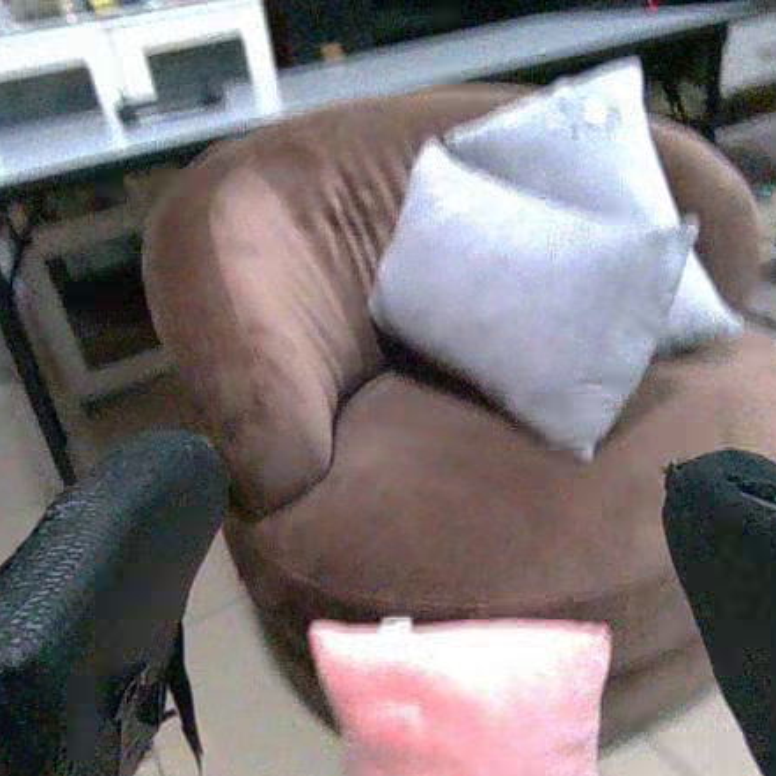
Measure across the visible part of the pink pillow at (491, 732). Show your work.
True size ≈ 23.6 cm
Edge pixels: (344, 732), (597, 732)
Size in pixels = 597 - 344 = 253 px
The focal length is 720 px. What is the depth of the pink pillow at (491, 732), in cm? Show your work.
Distance = focal length · true size / size in pixels = 720 · 23.6 / 253 = 67.2 cm
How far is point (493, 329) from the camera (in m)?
0.817
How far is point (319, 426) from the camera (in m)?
0.855
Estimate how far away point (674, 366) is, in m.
0.925
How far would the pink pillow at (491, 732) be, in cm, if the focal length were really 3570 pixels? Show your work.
Distance = focal length · true size / size in pixels = 3570 · 23.6 / 253 = 333.0 cm
